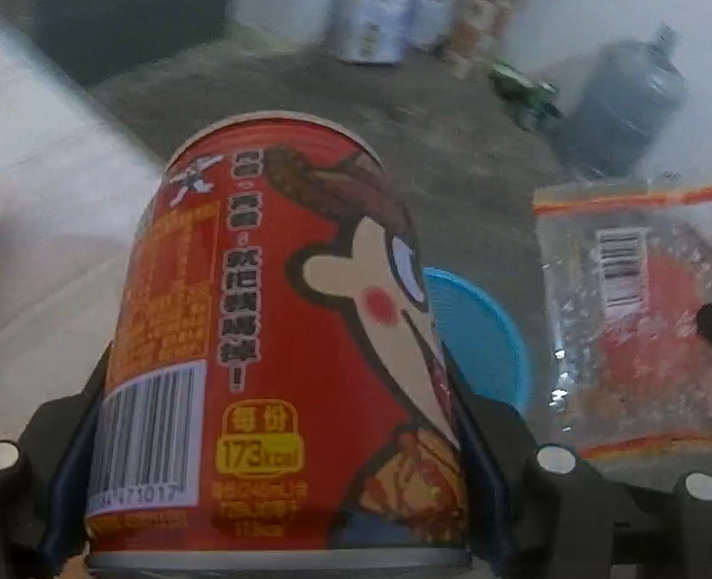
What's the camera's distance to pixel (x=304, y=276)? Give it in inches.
3.2
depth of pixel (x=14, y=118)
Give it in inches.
11.1
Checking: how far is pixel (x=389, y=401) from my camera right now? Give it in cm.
7.7
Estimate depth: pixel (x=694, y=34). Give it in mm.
1069
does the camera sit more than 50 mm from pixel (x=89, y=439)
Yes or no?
Yes.
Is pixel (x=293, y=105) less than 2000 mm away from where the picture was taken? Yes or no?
Yes.
